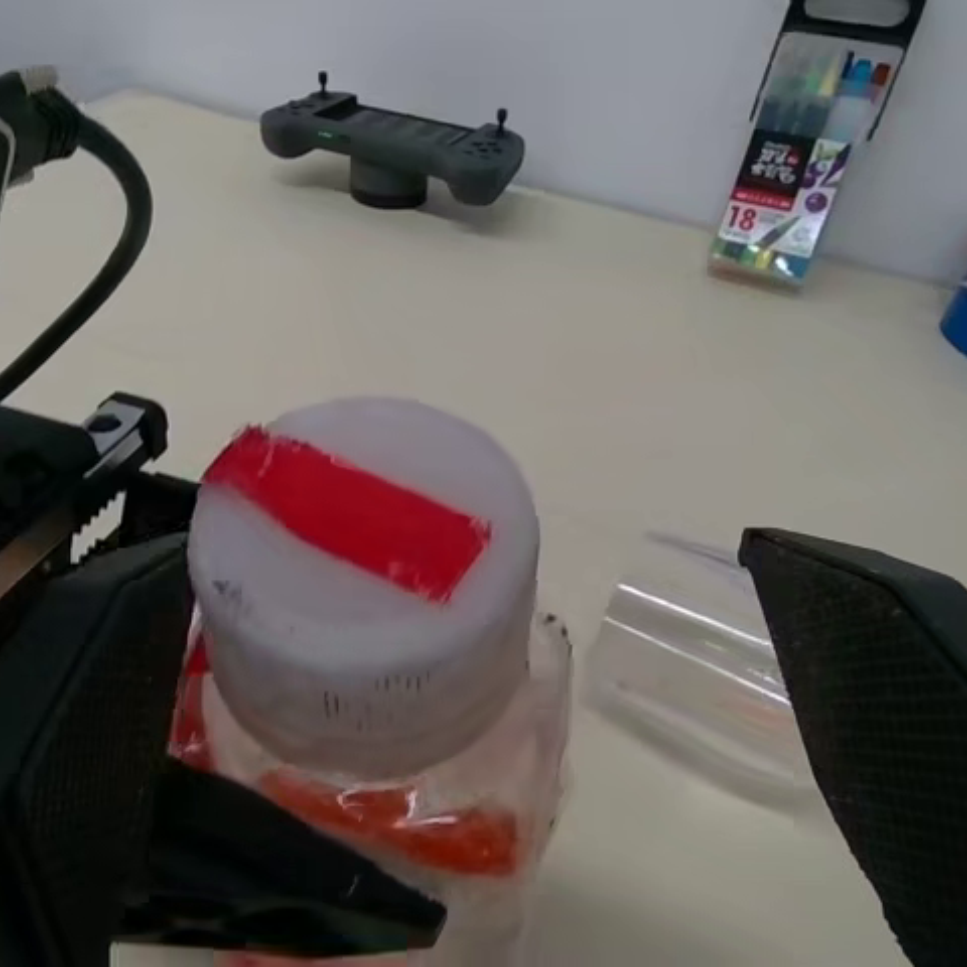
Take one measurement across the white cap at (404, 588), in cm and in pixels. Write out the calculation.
Actual size ≈ 3.8 cm
Opposite edges: (196, 588), (534, 588)
Apparent size = 534 - 196 = 338 px
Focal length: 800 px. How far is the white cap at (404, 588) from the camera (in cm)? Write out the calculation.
Depth = focal length × actual size / apparent size = 800 × 3.8 / 338 = 9.0 cm
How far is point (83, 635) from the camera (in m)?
0.070
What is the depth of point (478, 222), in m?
0.628
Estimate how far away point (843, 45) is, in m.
0.531
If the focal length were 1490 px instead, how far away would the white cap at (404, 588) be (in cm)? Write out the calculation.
Depth = focal length × actual size / apparent size = 1490 × 3.8 / 338 = 16.8 cm
